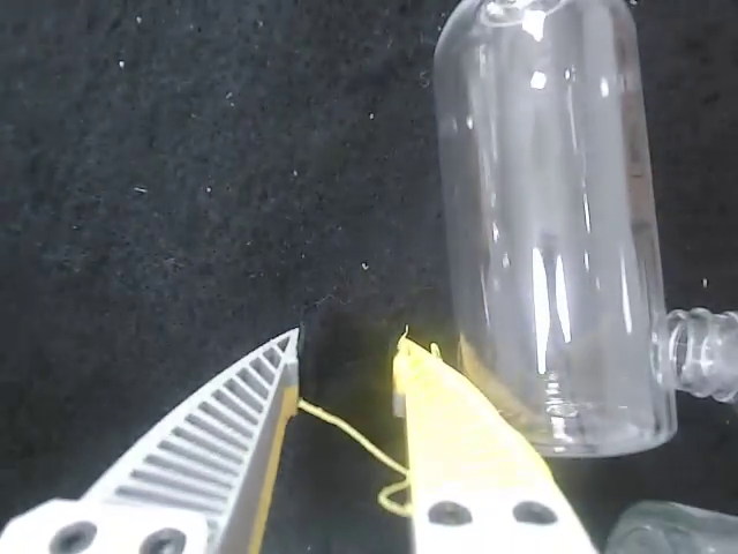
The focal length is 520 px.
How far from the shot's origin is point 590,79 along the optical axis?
13.7 centimetres

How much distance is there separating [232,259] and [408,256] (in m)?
0.05

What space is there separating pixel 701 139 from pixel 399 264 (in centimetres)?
8.9

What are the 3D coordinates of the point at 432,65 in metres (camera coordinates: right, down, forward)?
(0.022, -0.058, 0.150)

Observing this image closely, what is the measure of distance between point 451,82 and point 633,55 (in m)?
0.05

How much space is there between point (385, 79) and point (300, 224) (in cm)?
4.8

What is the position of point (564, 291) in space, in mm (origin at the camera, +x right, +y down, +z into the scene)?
(53, 6, 134)

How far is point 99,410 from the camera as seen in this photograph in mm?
148

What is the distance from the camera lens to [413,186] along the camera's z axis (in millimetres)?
148

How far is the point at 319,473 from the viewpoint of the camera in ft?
0.48

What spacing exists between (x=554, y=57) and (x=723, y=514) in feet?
0.41

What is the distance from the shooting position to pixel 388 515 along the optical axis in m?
0.14

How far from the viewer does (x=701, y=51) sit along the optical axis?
145 mm

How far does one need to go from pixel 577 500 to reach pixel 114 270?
140 millimetres

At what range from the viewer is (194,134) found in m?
0.15

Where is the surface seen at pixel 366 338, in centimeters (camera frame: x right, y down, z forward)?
(0.3, 1.9, 14.6)

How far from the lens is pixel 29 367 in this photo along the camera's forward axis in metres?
0.15

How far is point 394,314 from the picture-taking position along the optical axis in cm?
14.6
